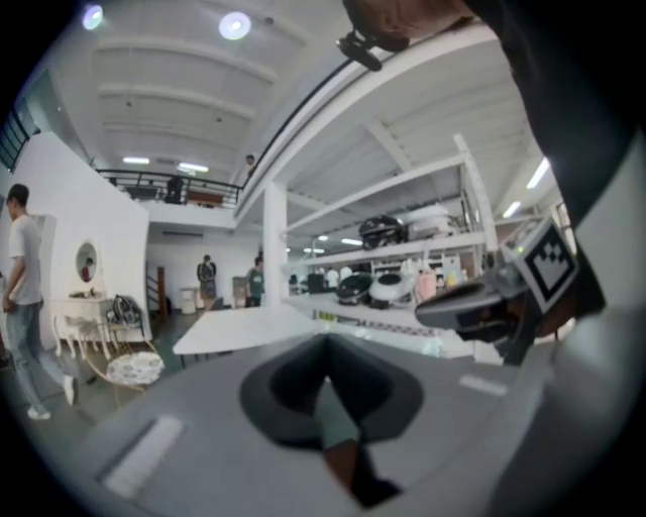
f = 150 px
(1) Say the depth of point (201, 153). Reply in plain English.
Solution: 4.30 m, roughly.
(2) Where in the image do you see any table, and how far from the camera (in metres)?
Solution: (237, 327), 0.74 m
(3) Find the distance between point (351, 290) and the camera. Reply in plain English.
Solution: Maybe 1.19 m.
